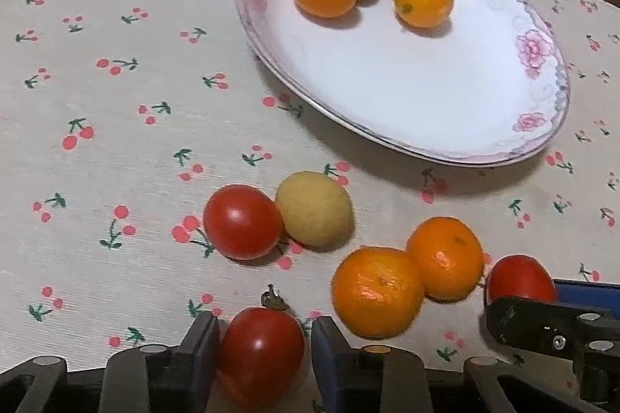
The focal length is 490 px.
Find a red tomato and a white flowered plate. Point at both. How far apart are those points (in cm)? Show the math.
Red tomato: pixel (242, 217), depth ≈ 17.4 cm
White flowered plate: pixel (474, 90), depth ≈ 24.5 cm
Difference in the image plane ≈ 14.0 cm
Depth difference = 24.5 - 17.4 = 7.1 cm
Straight-line distance = √(difference in the image plane² + depth difference²) = √(14.0² + 7.1²) = 15.7 cm
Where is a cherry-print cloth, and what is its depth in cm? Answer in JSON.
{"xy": [20, 190], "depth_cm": 18.4}
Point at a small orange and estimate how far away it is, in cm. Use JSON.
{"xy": [376, 288], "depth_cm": 16.8}
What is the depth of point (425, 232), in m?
0.19
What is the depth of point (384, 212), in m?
0.21
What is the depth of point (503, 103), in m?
0.24
